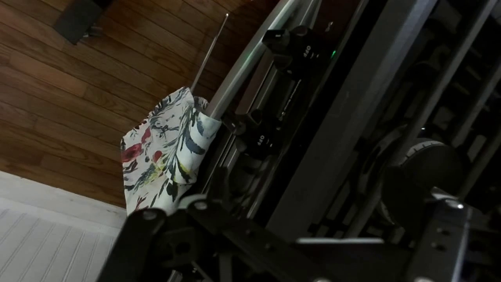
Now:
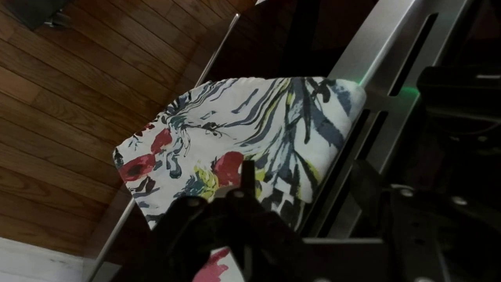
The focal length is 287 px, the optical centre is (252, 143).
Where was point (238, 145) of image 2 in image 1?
[163, 146]
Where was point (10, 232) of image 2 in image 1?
[79, 189]
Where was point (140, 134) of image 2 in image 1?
[137, 127]
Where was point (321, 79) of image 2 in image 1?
[195, 110]
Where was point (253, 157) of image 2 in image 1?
[164, 155]
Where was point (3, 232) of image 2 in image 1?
[75, 189]
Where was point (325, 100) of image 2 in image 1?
[192, 125]
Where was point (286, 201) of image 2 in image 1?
[169, 183]
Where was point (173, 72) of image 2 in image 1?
[188, 62]
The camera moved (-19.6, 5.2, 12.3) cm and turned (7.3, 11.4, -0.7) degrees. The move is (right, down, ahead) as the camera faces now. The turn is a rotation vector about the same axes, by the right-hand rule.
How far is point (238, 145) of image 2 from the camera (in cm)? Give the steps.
Same point in image 1: (163, 146)
Lens distortion: small
Without the rotation = (163, 146) rotated by (-7.3, -11.4, 0.7) degrees = (94, 183)
Disparity in x = 94 - 238 = -144 px
Pixels from centre = 94 - 252 = -158 px
Depth = (focal length × move right - pixels from centre × move ahead) / disparity = (287 × (-19.6) - (-158) × 12.3) / (-144) = (-5625.2 - (-1943.4)) / (-144) = -3681.8 / (-144) = 25.6 cm
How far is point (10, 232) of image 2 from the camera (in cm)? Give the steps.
Same point in image 1: (79, 189)
Lens distortion: small
Without the rotation = (79, 189) rotated by (-7.3, -11.4, 0.7) degrees = (-20, 236)
Disparity in x = -20 - 10 = -30 px
Pixels from centre = -20 - 252 = -272 px
Depth = (focal length × move right - pixels from centre × move ahead) / disparity = (287 × (-19.6) - (-272) × 12.3) / (-30) = (-5625.2 - (-3345.6)) / (-30) = -2279.6 / (-30) = 76.0 cm
